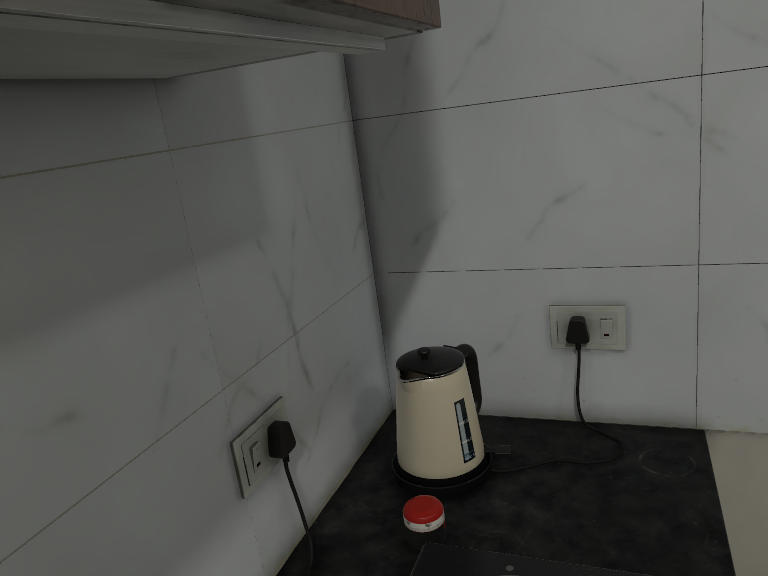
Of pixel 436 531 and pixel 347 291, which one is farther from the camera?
pixel 347 291

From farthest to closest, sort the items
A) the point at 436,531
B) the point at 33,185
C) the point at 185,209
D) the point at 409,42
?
the point at 409,42
the point at 436,531
the point at 185,209
the point at 33,185

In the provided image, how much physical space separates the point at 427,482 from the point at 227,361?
1.411 ft

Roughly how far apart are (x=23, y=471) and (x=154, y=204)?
0.304 meters

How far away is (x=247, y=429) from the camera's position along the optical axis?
0.838 meters

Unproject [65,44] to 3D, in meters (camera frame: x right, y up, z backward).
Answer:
(-0.207, 0.158, -0.395)

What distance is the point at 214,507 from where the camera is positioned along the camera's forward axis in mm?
780

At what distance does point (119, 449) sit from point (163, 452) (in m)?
0.067

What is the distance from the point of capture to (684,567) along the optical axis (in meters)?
0.820

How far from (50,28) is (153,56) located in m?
0.251

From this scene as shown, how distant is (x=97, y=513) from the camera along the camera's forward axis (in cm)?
61.0

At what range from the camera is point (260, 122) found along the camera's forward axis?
89.0 centimetres

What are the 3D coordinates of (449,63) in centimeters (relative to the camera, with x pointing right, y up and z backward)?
(11.7, 40.1, -108.8)

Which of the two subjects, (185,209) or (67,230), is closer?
(67,230)

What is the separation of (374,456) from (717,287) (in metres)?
0.688

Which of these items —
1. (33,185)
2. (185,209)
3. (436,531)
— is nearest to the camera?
(33,185)

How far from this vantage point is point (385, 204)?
121.5cm

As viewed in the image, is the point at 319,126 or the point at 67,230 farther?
the point at 319,126

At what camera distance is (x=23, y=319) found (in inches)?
21.23

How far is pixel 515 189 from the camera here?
3.658 ft

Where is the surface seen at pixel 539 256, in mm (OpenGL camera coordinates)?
(290, 59, -1137)

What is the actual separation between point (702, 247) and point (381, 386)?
2.194 ft

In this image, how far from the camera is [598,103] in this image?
102.2cm
